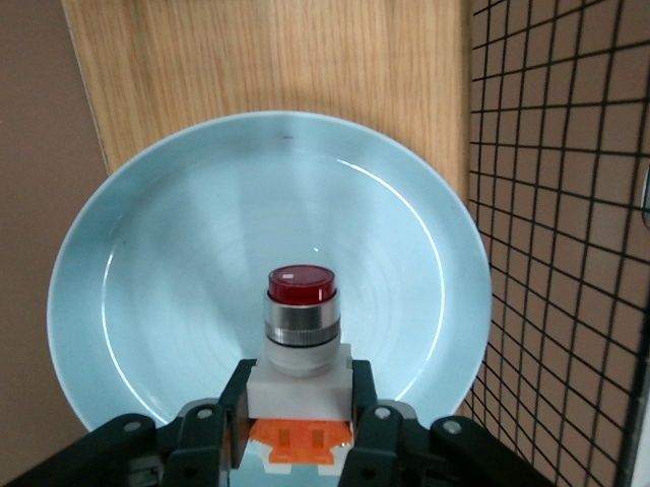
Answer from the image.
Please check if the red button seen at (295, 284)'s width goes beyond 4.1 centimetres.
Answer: No
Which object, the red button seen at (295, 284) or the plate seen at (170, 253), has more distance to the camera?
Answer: The plate
